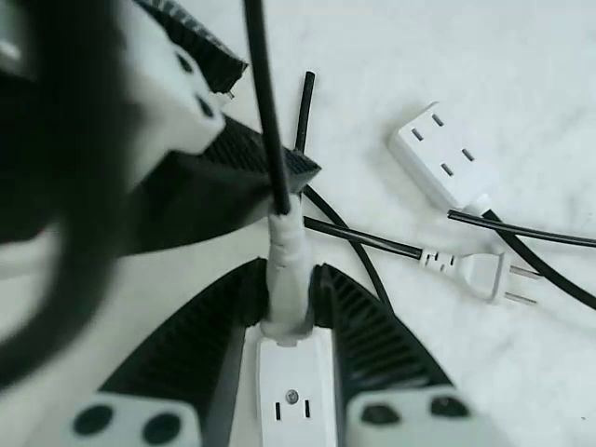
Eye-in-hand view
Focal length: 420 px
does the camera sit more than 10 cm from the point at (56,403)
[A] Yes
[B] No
[A] Yes
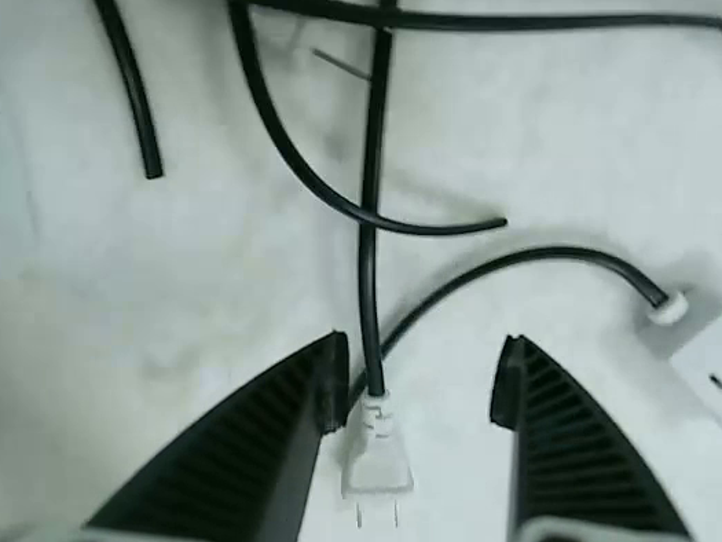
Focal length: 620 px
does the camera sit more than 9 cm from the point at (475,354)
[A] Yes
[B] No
[A] Yes
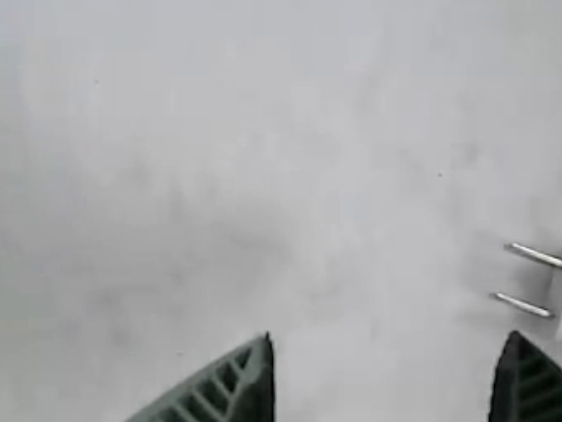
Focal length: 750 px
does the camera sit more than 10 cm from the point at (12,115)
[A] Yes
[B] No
[A] Yes
